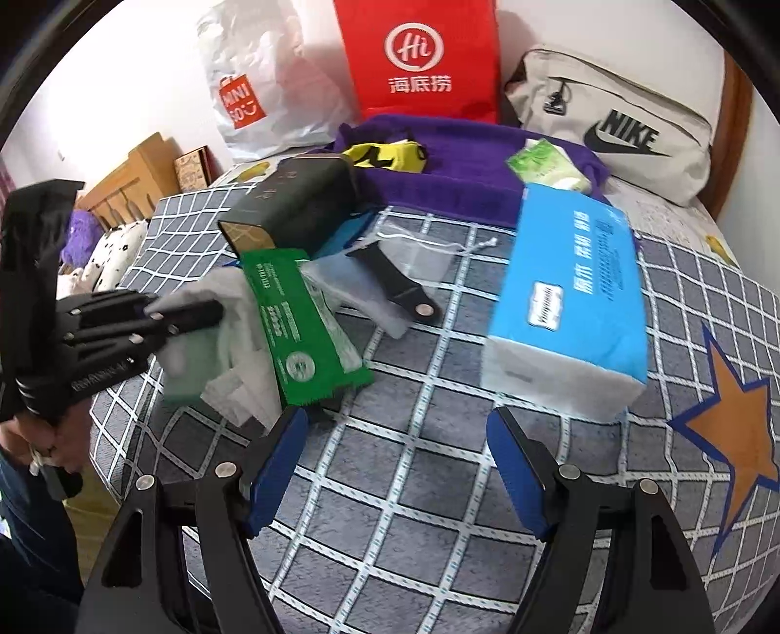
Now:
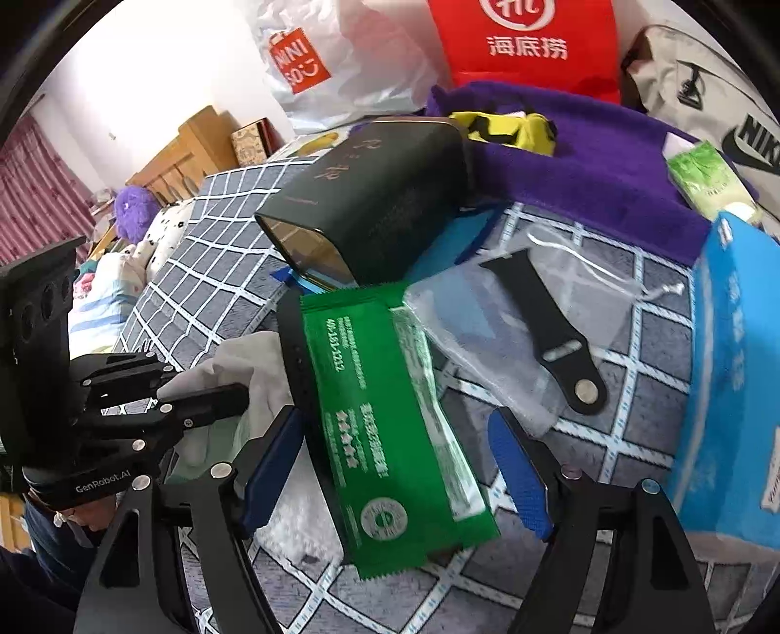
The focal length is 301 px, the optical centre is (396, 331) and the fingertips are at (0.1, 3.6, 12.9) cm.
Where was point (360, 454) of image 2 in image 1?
[283, 329]
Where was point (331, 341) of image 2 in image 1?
[260, 273]
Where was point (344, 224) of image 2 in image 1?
[273, 223]
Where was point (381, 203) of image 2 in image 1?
[297, 211]
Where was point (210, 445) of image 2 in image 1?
[189, 360]
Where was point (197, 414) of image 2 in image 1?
[179, 323]
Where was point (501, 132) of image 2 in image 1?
[385, 158]
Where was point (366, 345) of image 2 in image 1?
[282, 275]
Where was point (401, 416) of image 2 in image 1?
[306, 312]
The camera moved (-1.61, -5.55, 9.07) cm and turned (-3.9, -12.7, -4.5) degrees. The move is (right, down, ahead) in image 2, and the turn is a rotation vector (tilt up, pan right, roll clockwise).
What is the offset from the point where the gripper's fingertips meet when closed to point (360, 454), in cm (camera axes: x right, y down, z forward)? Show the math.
Same point in image 1: (283, 329)
Lens distortion: small
With the camera's turn undone = (283, 329) rotated by (3.9, 12.7, 4.5) degrees = (355, 303)
Parallax in y = 303 - 454 = -151 px
Pixels from centre = 303 - 331 = -28 px
Depth = (focal length · move down - pixels from centre · move ahead) / parallax = (301 · (-5.55) - (-28) · 9.07) / (-151) = (-1670.55 - (-253.96)) / (-151) = -1416.59 / (-151) = 9.4 cm
Right of the camera ≈ -1.2 cm
Down from the camera ≈ 4.1 cm
From the fingertips = (right, down, depth) - fingertips = (-1.2, 4.1, 9.4) - (0.1, 3.6, 12.9) = (-1.3, 0.5, -3.5) cm
Is that point where the fingertips would close? maybe
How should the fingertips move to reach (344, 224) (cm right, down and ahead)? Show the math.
Same point in image 1: (273, 223)
Lens distortion: too large to triangulate
Depth ≈ 12.1 cm
Right of the camera ≈ -2.2 cm
Down from the camera ≈ -4.6 cm
From the fingertips = (right, down, depth) - fingertips = (-2.2, -4.6, 12.1) - (0.1, 3.6, 12.9) = (-2.3, -8.2, -0.8) cm
Is that point where the fingertips would close? no
